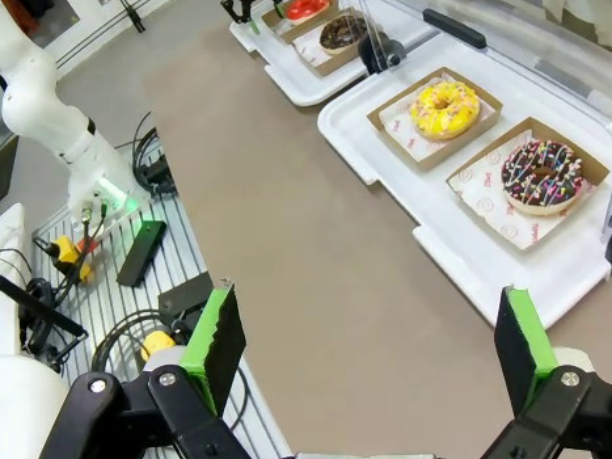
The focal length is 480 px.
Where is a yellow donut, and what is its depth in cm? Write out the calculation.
Position in the image: (446, 109)
Endpoints: (415, 125), (476, 95)
Apparent span = √((476 - 415)² + (125 - 95)²) = 68 px
Real span ≈ 9.2 cm
Depth = focal length · real span / apparent span = 480 · 9.2 / 68 = 64.9 cm
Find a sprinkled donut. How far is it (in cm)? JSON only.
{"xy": [543, 172], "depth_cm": 49.4}
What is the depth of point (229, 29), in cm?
103.4
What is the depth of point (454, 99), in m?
0.621
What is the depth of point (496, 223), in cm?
50.0
